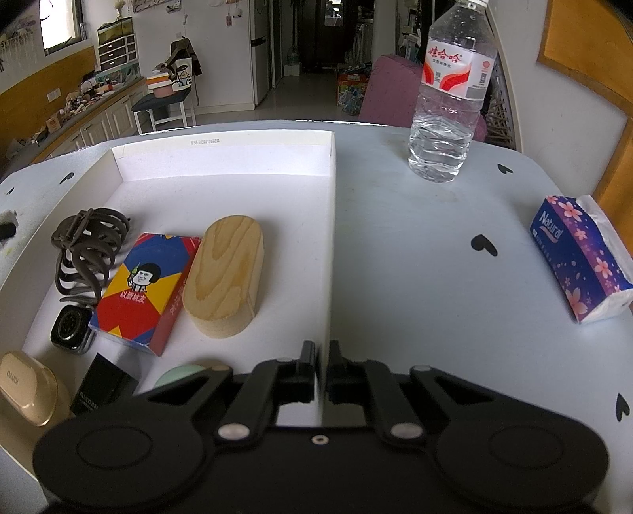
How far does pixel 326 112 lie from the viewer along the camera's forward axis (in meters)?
2.321

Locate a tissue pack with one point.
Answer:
(582,257)

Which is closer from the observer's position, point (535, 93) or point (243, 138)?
point (243, 138)

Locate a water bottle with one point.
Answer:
[451, 91]

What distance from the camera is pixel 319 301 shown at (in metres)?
0.198

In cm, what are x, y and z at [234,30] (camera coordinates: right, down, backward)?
(-74.0, -203.4, -174.8)

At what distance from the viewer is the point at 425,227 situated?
0.253 m

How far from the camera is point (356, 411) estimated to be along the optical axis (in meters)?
0.147

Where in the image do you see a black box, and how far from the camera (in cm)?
[103,390], 12.6 cm

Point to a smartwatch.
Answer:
(71, 328)

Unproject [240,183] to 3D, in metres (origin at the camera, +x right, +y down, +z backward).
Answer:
(-0.085, -0.093, -0.284)

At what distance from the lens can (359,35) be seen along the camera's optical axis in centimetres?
265.8

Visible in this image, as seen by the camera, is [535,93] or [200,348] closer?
[200,348]

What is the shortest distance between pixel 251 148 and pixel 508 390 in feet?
1.012

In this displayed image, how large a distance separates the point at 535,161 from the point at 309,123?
400mm

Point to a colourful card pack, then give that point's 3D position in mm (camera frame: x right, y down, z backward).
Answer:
[144,285], at (-122, 8, -176)

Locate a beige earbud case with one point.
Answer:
[24,390]

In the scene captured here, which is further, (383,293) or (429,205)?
(429,205)

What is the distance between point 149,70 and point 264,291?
9.912 ft

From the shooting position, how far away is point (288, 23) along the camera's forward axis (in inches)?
108.25

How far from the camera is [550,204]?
0.697 feet

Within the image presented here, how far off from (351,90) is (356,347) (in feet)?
8.614

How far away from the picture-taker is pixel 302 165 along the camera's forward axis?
0.945ft
